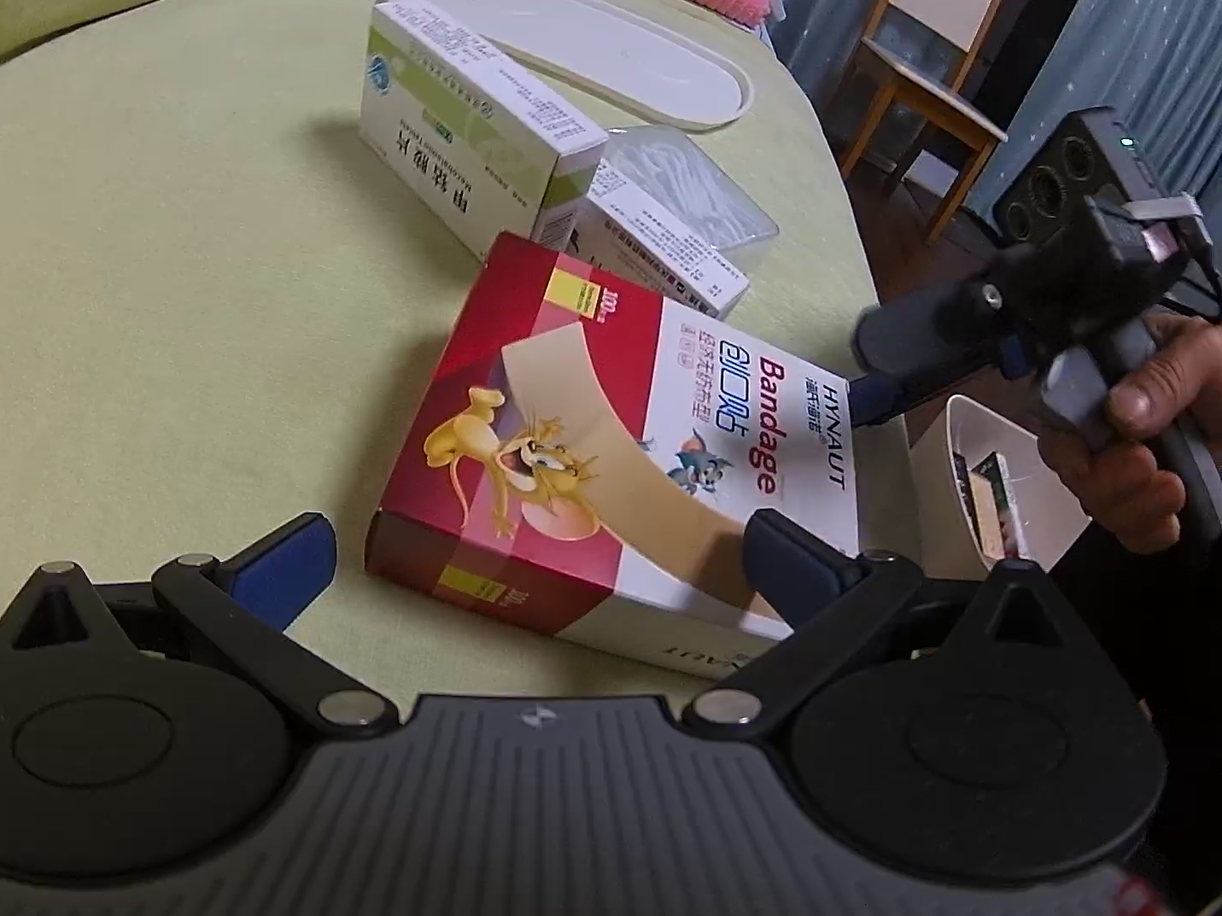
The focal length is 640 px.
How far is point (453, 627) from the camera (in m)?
0.161
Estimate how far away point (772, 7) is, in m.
0.881
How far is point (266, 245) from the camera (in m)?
0.238
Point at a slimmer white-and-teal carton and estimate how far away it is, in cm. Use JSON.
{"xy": [669, 251], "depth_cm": 23.3}
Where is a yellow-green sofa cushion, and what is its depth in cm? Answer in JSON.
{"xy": [114, 294], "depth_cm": 19.9}
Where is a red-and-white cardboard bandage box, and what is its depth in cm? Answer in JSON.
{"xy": [618, 447], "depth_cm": 16.0}
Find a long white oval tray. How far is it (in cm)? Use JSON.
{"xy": [584, 46], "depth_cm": 45.2}
